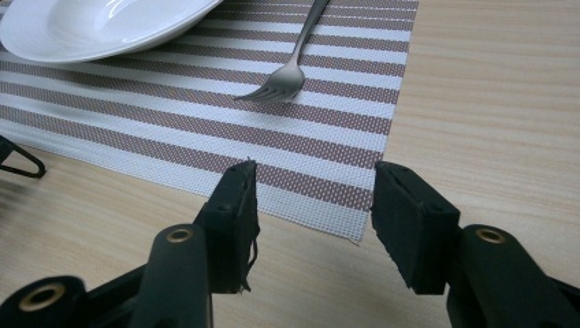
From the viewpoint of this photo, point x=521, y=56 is 17 centimeters away.
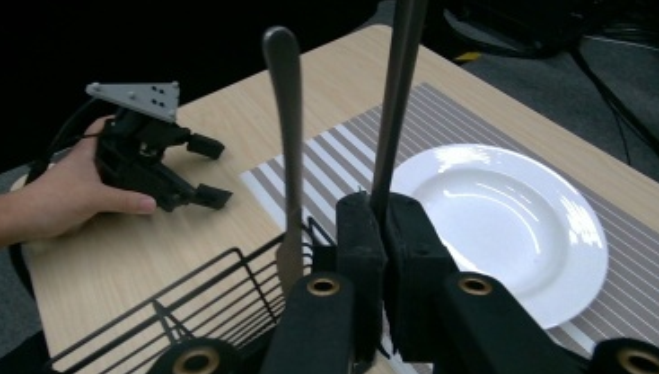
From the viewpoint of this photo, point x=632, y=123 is 136 centimeters away.
